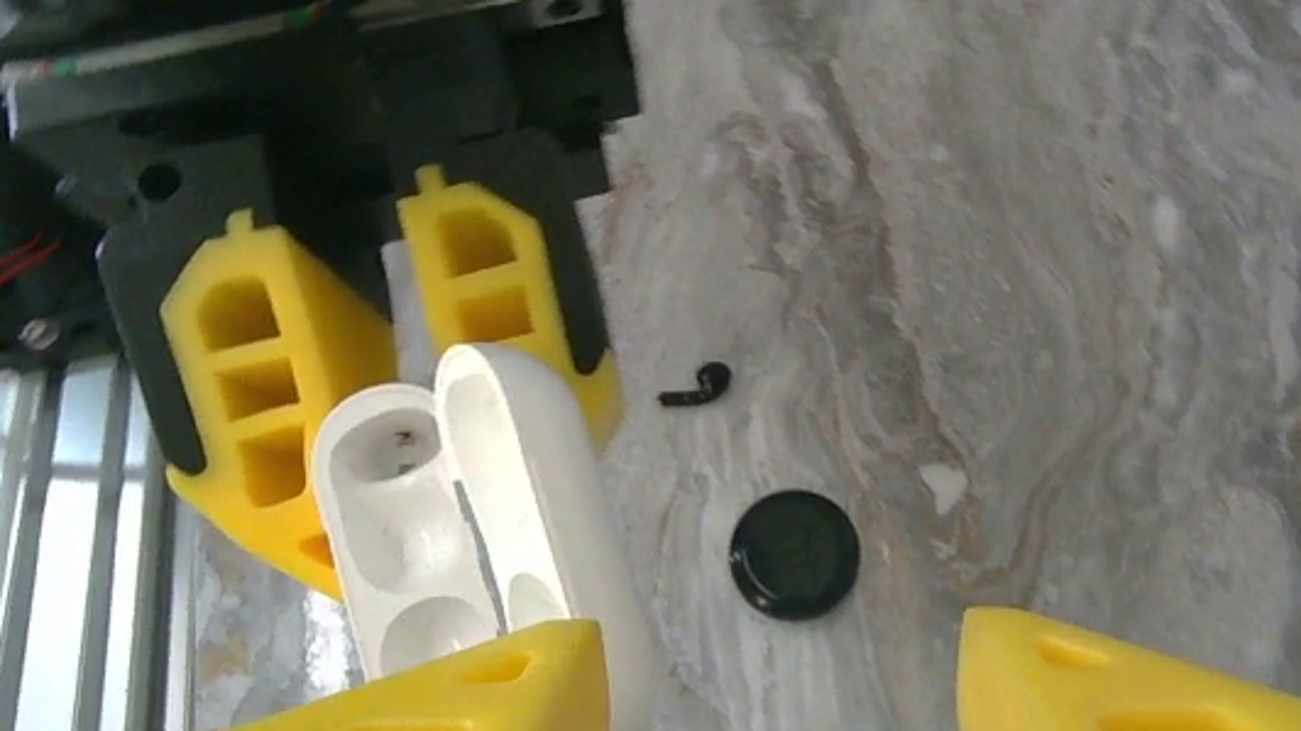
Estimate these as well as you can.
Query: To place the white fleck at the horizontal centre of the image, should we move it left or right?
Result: left
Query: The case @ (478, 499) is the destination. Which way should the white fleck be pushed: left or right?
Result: left
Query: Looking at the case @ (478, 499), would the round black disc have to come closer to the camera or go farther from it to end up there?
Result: closer
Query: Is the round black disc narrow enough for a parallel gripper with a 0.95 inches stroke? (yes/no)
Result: no
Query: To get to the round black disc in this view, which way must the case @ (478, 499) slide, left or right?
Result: right
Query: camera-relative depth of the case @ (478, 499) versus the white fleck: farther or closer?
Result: closer
